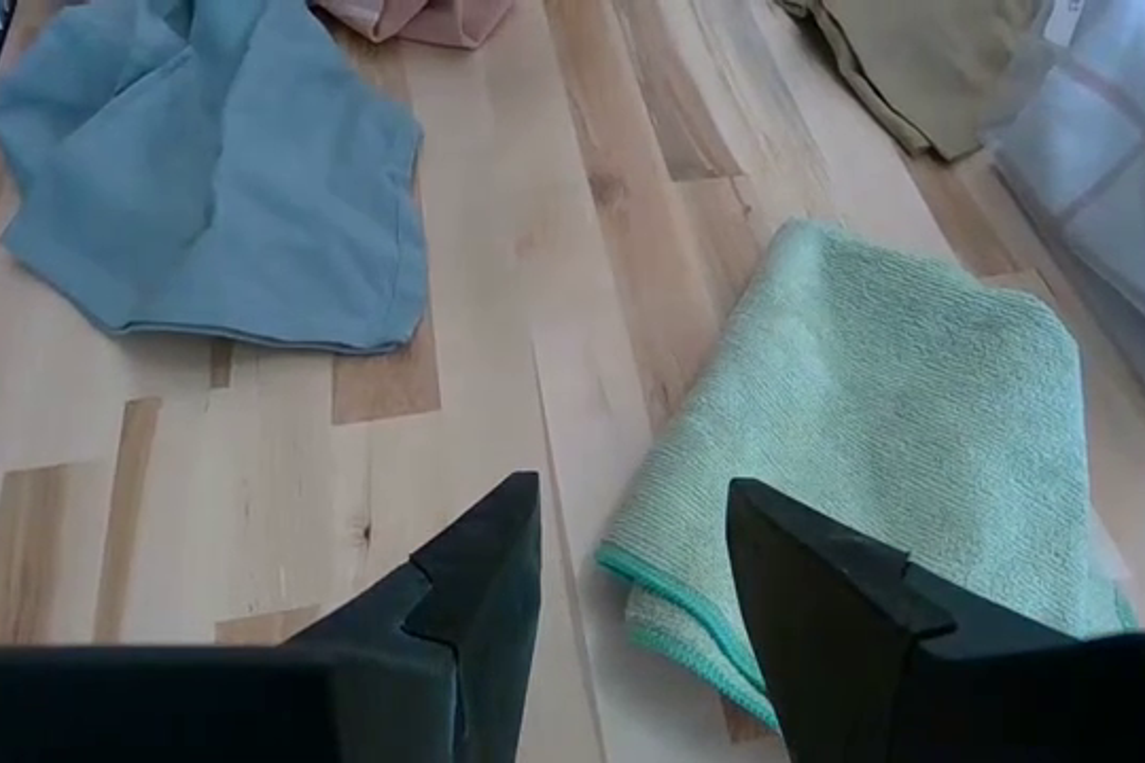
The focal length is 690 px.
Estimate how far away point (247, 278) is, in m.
0.290
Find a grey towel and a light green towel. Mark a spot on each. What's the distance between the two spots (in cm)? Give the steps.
Grey towel: pixel (210, 155), depth ≈ 31.1 cm
Light green towel: pixel (885, 399), depth ≈ 26.4 cm
Offset across the image ≈ 30.6 cm
Depth offset = 31.1 − 26.4 = 4.7 cm
Distance = √(offset across the image² + depth offset²) = √(30.6² + 4.7²) = 31.0 cm
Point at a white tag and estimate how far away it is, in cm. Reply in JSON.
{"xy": [1054, 30], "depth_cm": 34.0}
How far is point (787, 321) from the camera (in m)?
0.278
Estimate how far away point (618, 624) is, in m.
0.256
